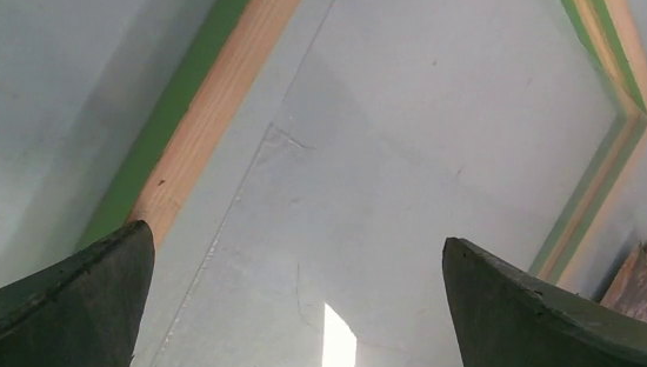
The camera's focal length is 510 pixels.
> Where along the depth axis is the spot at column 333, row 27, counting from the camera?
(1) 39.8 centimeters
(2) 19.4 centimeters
(2) 19.4 centimeters
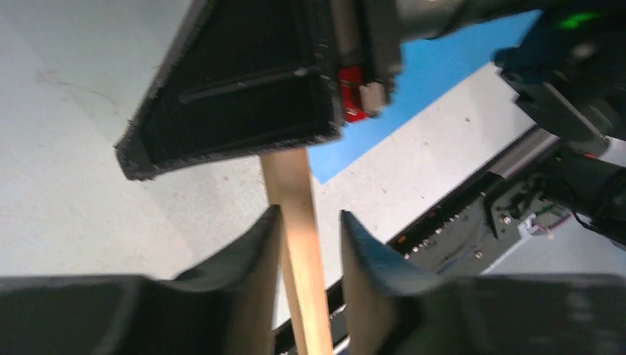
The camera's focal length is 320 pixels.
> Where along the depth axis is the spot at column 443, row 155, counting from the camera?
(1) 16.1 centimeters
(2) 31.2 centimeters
(2) 31.2 centimeters
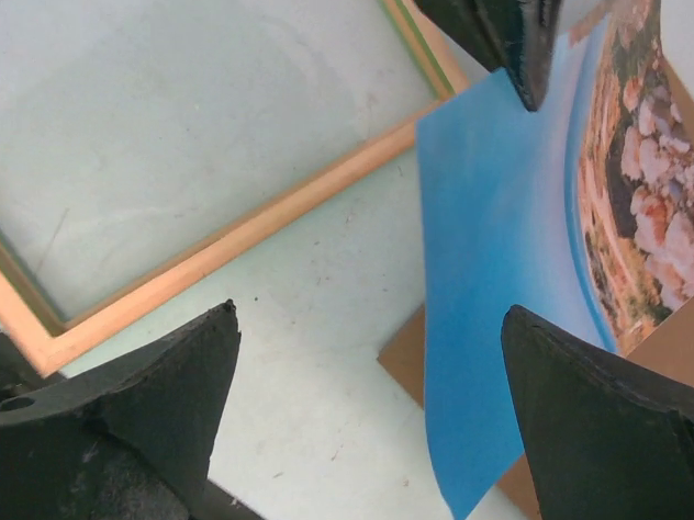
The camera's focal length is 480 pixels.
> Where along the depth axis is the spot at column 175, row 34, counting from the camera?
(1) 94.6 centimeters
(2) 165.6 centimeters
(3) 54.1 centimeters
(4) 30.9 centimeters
(4) 30.9 centimeters
